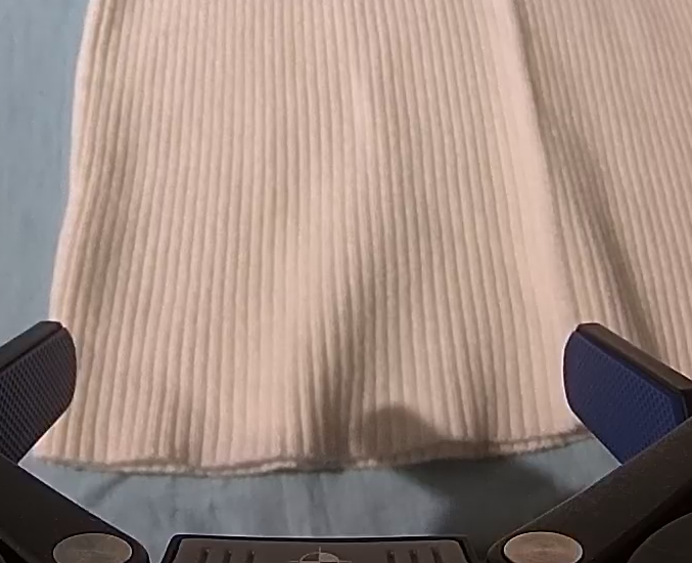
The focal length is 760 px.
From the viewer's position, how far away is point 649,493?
7.5 cm

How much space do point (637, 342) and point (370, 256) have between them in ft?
0.269

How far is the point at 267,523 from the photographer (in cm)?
19.6

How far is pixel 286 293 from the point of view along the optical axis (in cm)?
21.6

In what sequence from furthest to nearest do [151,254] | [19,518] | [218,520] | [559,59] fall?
[559,59]
[151,254]
[218,520]
[19,518]

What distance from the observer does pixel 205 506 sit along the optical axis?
0.644ft

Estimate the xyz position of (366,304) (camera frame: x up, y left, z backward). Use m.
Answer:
(-0.006, -0.006, -0.214)

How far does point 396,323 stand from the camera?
0.213 meters

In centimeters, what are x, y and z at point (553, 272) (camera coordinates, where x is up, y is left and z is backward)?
(0.1, -6.0, -21.8)

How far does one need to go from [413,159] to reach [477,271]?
4.2cm

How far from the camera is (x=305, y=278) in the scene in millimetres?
217

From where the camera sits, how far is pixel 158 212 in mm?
227

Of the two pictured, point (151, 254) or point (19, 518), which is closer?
point (19, 518)

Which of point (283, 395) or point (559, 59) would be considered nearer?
point (283, 395)

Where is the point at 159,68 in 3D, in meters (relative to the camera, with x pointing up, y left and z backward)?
(0.072, 0.063, -0.249)

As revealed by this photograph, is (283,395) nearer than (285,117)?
Yes

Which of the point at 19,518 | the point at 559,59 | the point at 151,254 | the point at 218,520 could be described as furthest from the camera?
the point at 559,59

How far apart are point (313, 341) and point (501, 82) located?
0.110 m

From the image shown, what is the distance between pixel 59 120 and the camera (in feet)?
0.874

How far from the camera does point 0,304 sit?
0.235 metres

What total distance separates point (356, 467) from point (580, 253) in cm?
8.9

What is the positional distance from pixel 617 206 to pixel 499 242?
43 millimetres

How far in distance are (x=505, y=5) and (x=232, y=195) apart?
12.2 cm
